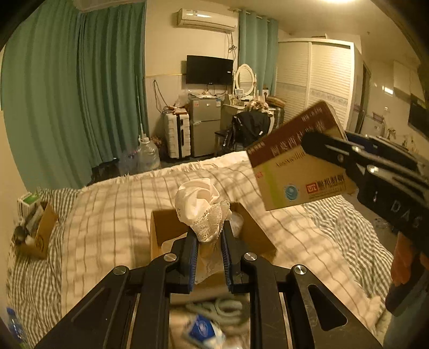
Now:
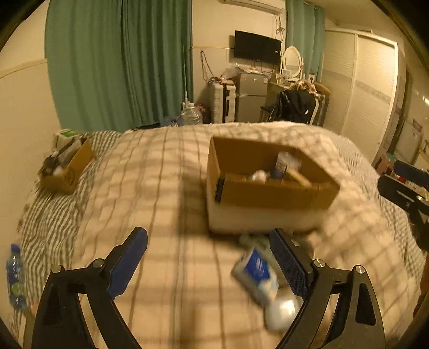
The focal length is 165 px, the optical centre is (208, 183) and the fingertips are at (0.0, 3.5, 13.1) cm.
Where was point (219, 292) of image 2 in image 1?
out of view
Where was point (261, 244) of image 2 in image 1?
[206, 309]
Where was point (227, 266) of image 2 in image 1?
[177, 330]
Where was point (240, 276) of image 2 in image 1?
[188, 338]
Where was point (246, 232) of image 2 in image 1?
[190, 301]
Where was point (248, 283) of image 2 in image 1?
[195, 342]
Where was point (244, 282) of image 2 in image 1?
[192, 342]
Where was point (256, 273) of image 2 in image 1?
[200, 335]
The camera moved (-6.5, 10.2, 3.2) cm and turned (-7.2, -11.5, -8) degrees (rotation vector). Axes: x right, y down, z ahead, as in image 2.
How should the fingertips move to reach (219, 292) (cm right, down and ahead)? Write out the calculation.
Same point in image 1: out of view, so can't triangulate
Depth by eye ≈ 15.8 cm
Right of the camera ≈ 1.3 cm
Down from the camera ≈ 12.3 cm
Offset = (right, down, depth) - fingertips = (1.3, 12.3, 15.8) - (0.0, 3.5, 13.1) = (1.3, 8.8, 2.7) cm
Is that point where the fingertips would close? no
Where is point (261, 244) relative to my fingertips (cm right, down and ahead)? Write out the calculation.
Same point in image 1: (206, 309)
Lens distortion: too large to triangulate
Depth by eye ≈ 23.5 cm
Right of the camera ≈ 8.3 cm
Down from the camera ≈ 9.5 cm
Offset = (right, down, depth) - fingertips = (8.3, 9.5, 23.5) - (0.0, 3.5, 13.1) = (8.3, 6.0, 10.4) cm
Is that point where the fingertips would close? no
